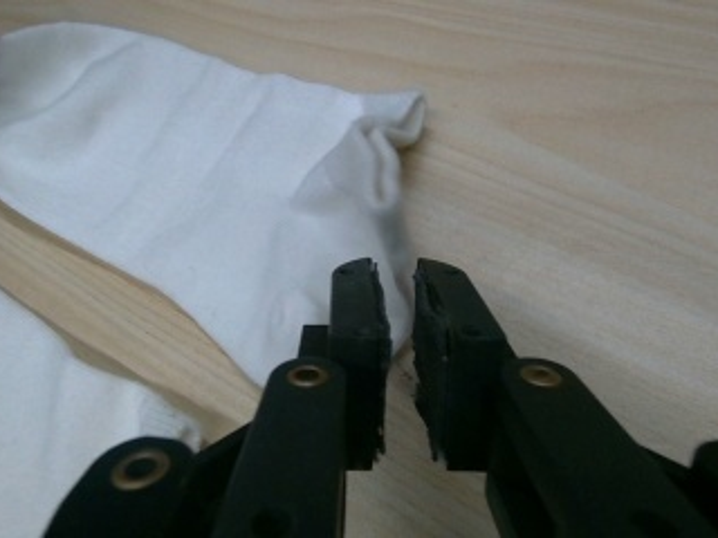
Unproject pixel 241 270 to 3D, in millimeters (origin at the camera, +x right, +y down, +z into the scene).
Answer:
(-30, 0, 125)

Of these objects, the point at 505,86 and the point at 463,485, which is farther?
the point at 505,86

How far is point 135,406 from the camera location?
0.13 meters

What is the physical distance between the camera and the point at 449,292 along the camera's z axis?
86 mm

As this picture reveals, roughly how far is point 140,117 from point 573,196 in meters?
0.14

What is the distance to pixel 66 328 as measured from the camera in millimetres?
144

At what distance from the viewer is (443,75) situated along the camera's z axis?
0.507 ft

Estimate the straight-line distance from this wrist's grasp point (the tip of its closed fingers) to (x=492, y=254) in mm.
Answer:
33

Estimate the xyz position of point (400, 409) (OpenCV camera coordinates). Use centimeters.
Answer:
(0.9, 3.2, 11.0)

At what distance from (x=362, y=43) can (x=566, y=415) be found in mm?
145

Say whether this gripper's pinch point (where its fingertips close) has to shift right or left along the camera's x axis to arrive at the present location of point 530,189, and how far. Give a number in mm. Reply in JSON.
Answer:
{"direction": "right", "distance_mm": 40}

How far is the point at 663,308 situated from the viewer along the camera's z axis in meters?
0.12

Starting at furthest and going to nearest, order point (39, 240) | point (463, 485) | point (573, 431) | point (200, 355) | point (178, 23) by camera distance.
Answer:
point (178, 23)
point (39, 240)
point (200, 355)
point (463, 485)
point (573, 431)

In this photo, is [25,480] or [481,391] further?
[25,480]

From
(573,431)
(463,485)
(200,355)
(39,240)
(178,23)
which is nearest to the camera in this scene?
(573,431)

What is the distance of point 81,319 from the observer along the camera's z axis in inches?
5.66

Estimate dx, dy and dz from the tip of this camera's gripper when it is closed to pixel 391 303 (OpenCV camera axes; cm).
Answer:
(0.0, 0.1, -1.0)

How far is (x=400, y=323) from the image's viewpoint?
0.10 m

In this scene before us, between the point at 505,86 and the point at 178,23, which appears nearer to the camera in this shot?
the point at 505,86

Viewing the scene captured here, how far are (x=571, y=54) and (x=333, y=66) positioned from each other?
7.5 centimetres

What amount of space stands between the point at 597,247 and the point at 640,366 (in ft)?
0.10

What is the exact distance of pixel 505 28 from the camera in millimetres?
157

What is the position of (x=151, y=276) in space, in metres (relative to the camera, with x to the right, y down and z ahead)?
(-0.060, 0.002, 0.141)

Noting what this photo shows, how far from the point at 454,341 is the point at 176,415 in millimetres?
83

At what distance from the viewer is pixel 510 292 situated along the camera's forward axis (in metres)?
0.12

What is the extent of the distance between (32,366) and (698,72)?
20.7 cm

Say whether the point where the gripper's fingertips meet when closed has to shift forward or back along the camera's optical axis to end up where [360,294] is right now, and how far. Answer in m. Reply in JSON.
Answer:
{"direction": "back", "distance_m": 0.027}
